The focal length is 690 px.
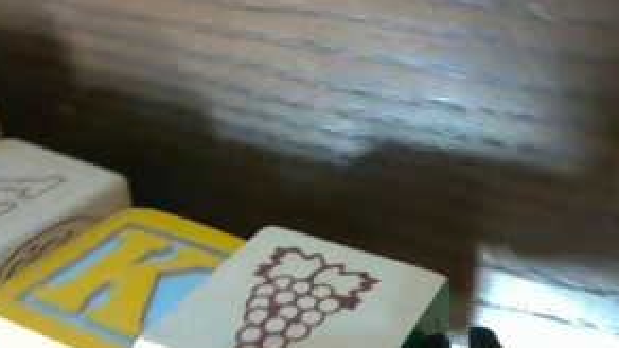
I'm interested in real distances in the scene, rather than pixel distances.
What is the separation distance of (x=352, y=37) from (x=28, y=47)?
68 mm

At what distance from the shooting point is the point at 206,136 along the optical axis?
0.428 ft

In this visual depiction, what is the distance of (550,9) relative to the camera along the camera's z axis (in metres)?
0.097

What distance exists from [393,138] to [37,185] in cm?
6.1

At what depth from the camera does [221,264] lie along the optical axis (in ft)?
0.370

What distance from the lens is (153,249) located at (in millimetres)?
117

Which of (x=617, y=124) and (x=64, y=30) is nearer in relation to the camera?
(x=617, y=124)

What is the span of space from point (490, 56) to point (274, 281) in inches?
1.82

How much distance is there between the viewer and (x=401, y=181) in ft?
0.377

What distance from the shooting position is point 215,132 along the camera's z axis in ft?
0.425

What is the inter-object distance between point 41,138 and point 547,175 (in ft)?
0.329

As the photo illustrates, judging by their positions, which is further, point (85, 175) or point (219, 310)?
point (85, 175)

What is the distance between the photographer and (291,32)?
11.8 centimetres

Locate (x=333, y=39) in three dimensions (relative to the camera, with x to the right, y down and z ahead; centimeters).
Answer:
(0.4, -2.2, 11.4)

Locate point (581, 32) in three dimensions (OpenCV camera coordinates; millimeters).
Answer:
(40, -21, 96)

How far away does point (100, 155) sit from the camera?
0.143m

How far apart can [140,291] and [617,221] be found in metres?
0.072

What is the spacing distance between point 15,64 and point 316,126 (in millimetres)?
65

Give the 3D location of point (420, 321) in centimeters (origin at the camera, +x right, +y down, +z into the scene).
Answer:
(1.5, 2.0, 9.2)

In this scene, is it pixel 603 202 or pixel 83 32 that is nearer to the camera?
pixel 603 202

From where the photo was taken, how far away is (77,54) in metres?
0.139
